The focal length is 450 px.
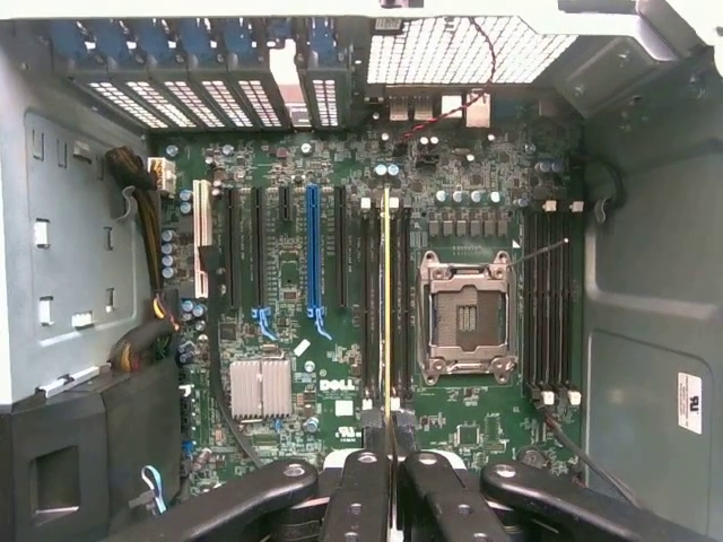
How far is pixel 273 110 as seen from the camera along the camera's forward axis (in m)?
0.288

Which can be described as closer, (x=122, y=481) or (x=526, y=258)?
(x=122, y=481)

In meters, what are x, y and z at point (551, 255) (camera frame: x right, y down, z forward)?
(0.147, -0.016, 0.341)

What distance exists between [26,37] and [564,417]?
0.413m

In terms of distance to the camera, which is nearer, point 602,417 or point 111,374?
point 111,374

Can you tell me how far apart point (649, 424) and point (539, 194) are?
172 millimetres

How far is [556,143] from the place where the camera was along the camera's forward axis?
0.340 m

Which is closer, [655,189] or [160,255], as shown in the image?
[655,189]

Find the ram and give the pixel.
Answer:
[388, 306]

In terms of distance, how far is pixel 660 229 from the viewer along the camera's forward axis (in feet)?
0.869

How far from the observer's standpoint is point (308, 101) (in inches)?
10.78

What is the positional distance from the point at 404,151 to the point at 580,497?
282 mm

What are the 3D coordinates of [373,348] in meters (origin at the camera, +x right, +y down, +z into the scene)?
(0.010, 0.055, 0.340)

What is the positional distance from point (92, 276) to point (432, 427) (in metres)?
0.258

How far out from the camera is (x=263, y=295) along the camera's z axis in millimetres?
331

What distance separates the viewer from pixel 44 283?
217mm

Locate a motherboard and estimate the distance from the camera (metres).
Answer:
(487, 435), 0.347 metres

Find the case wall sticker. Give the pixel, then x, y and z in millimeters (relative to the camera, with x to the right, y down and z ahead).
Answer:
[689, 403], at (180, 69, 240)

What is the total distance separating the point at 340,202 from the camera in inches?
12.91

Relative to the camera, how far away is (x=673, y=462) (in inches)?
9.89
